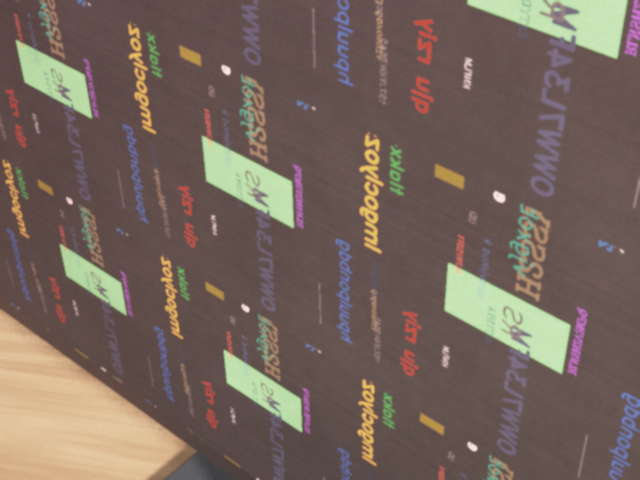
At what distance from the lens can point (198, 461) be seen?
0.554 metres

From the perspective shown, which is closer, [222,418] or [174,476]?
[222,418]

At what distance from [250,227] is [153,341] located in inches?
4.14

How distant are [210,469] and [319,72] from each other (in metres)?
0.309

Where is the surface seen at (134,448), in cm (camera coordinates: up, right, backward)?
(-10.7, -9.5, -57.4)

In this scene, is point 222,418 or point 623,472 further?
point 222,418

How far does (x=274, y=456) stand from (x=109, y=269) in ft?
0.310

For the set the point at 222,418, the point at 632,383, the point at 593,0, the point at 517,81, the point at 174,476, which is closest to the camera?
the point at 593,0

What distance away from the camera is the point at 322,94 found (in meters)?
0.292

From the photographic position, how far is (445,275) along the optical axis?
295 millimetres

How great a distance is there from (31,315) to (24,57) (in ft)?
0.500

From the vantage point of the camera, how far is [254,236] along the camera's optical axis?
34.8 cm

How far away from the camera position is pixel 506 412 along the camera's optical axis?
0.307m

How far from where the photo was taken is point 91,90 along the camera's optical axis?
36.9 cm

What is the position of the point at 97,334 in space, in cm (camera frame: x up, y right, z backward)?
(-3.9, -9.2, -46.4)

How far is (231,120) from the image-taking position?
32.5cm

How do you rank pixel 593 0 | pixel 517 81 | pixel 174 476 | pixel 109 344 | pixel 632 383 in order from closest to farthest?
pixel 593 0, pixel 517 81, pixel 632 383, pixel 109 344, pixel 174 476

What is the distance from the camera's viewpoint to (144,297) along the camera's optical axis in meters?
0.419

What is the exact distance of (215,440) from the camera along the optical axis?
44.0 centimetres

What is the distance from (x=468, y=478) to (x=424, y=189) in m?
0.101

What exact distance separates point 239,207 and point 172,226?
0.138 ft

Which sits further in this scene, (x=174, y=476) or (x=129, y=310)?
(x=174, y=476)

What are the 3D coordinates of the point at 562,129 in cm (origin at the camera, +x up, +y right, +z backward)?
(2.4, 5.3, -24.4)
